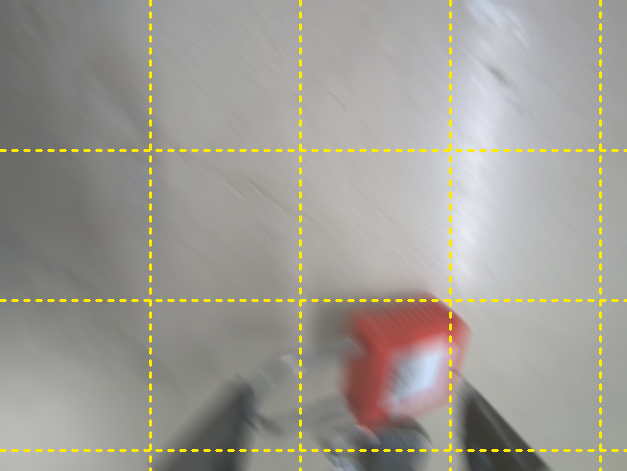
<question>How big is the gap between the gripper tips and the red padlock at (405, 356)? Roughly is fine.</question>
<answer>It's 0.03 meters.</answer>
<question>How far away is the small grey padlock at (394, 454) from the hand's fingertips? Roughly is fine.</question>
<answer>0.08 meters in a straight line.</answer>
